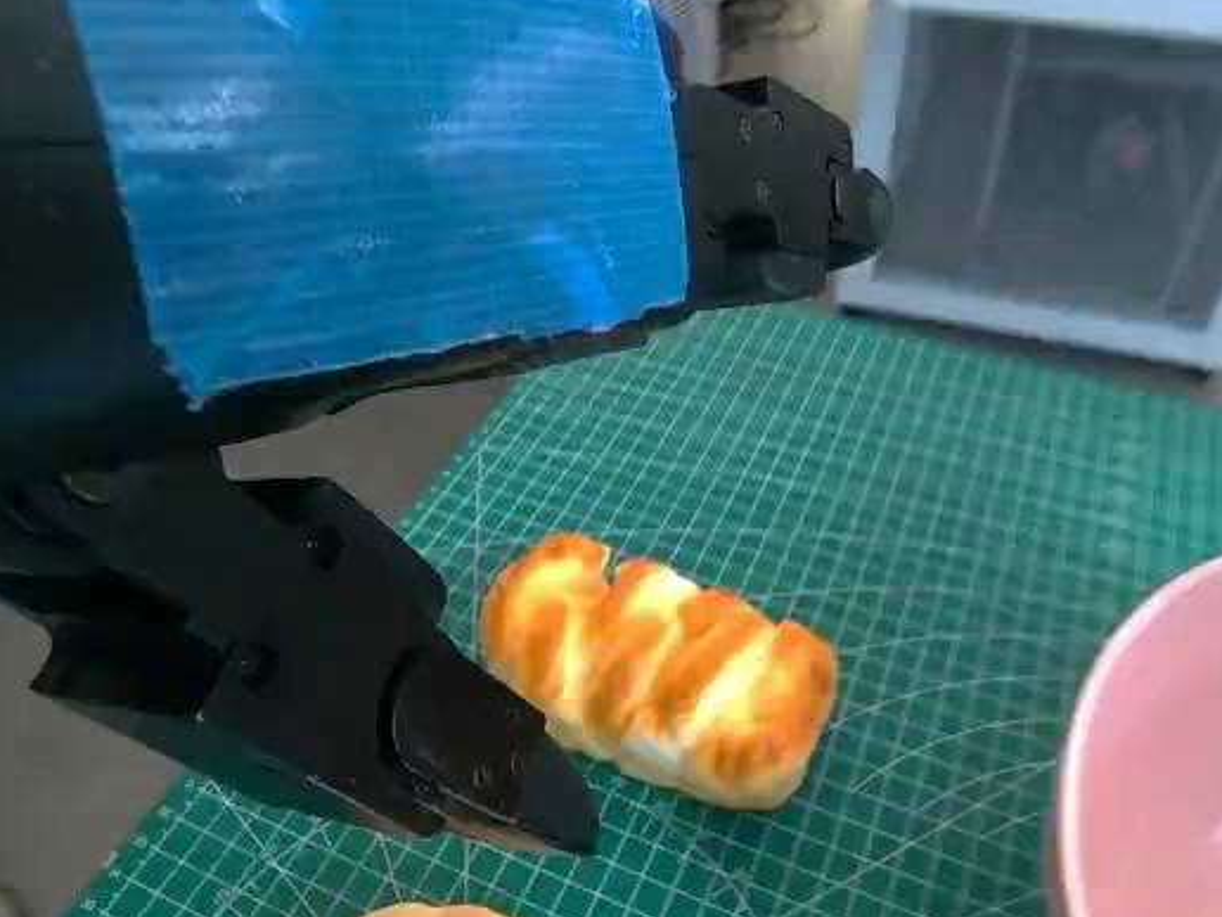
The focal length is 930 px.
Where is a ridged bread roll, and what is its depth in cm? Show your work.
Pixel: (657, 674)
Edges: (486, 600), (816, 743)
Size in the image = √((816 - 486)² + (743 - 600)²) = 360 px
Physical size ≈ 10.8 cm
Depth = focal length × physical size / size in the image = 930 × 10.8 / 360 = 27.9 cm
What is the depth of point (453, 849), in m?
0.271
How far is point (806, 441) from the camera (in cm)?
39.1
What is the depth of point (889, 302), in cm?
150.4
